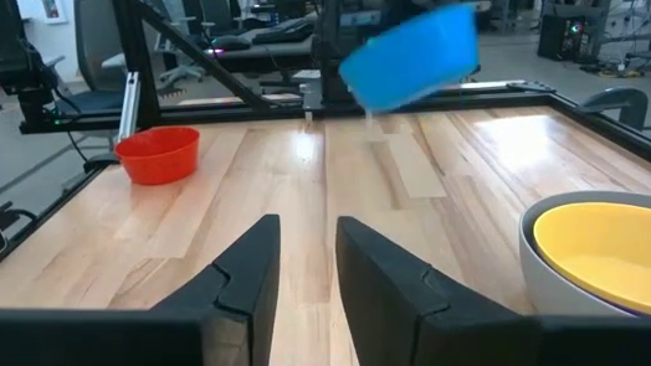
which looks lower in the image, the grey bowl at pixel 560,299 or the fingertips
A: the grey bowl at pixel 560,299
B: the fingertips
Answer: A
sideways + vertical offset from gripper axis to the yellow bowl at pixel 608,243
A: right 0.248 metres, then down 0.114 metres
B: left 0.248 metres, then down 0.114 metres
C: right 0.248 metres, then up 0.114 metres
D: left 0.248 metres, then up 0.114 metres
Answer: A
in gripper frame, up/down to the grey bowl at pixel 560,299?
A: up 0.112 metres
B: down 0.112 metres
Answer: B
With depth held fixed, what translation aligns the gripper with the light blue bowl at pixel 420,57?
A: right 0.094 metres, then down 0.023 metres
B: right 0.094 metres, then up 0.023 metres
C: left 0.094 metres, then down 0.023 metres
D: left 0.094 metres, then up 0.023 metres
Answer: B
